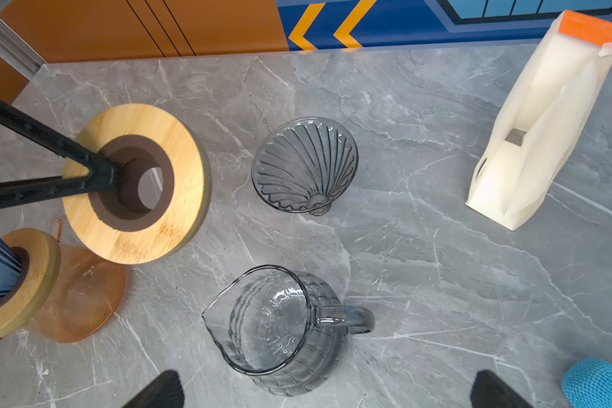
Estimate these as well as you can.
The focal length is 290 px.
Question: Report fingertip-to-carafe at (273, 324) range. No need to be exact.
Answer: The fingertips are 227 mm from the carafe at (273, 324).

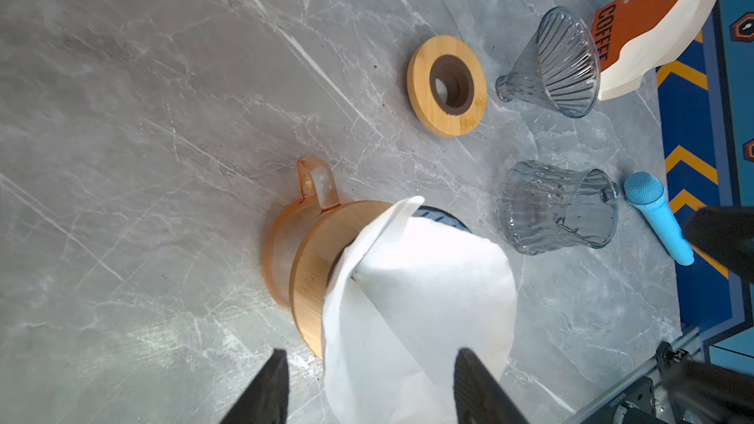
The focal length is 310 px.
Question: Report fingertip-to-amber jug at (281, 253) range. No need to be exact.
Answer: The fingertips are 189 mm from the amber jug at (281, 253).

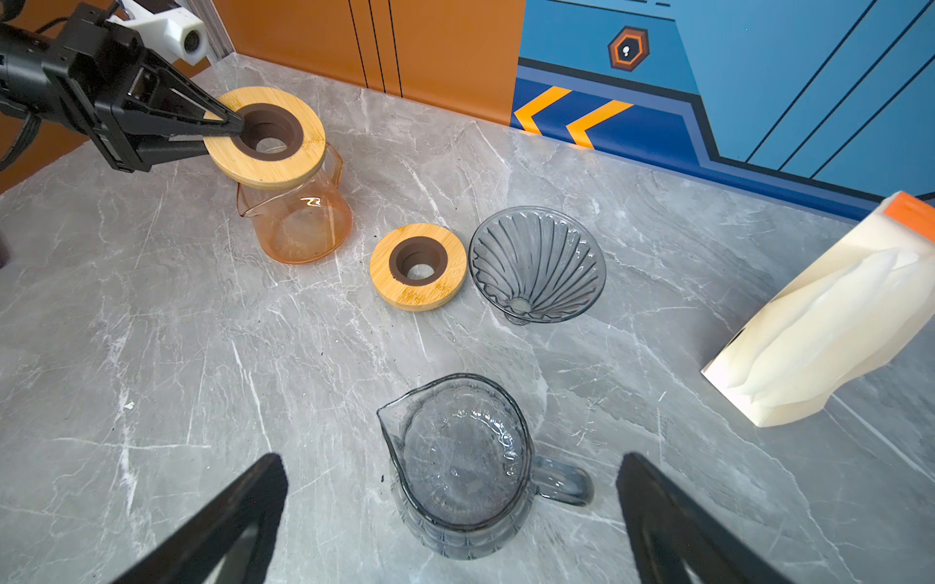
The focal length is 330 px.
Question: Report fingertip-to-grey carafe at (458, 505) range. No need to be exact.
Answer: The fingertips are 188 mm from the grey carafe at (458, 505).

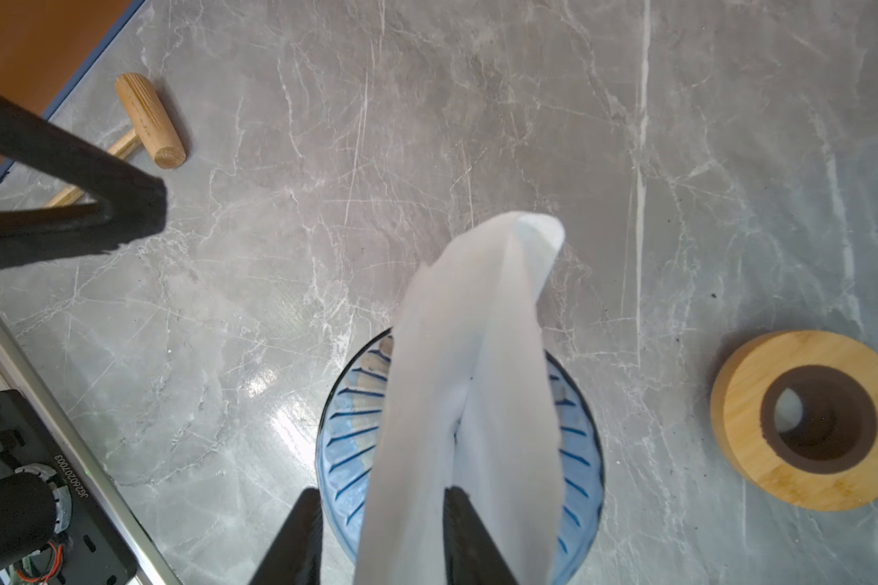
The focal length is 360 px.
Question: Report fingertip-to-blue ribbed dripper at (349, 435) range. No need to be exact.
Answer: The fingertips are 38 mm from the blue ribbed dripper at (349, 435).

